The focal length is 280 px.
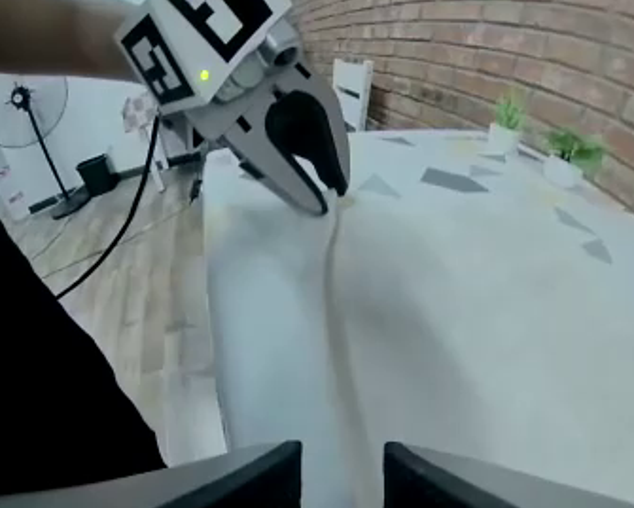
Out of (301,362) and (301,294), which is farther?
(301,294)

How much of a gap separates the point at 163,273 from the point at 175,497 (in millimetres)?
1518

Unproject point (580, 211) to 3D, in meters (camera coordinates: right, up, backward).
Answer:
(0.359, 0.076, -0.309)

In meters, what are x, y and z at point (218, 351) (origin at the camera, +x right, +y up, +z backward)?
(-0.062, -0.058, -0.166)

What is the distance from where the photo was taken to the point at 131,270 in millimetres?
1425

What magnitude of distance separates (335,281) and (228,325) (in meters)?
0.080

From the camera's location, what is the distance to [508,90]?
0.520 m

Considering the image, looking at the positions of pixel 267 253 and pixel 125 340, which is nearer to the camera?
pixel 267 253

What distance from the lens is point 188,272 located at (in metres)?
1.385

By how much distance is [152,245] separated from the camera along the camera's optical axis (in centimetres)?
159.3

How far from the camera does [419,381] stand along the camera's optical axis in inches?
5.39

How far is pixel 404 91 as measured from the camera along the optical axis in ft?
2.875

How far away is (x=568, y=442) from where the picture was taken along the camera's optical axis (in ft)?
0.317

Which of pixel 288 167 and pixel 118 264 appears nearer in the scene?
pixel 288 167

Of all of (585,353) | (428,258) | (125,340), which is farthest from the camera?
(125,340)

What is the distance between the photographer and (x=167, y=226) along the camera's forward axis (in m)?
1.734

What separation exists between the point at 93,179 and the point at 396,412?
304.0cm

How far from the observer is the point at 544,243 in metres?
0.243

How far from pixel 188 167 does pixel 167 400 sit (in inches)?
85.45

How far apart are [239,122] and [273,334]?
146 millimetres

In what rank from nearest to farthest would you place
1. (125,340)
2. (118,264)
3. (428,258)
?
1. (428,258)
2. (125,340)
3. (118,264)

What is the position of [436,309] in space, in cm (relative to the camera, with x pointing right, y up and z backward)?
(8.0, -3.6, -17.8)

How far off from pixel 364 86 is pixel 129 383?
135.4 centimetres
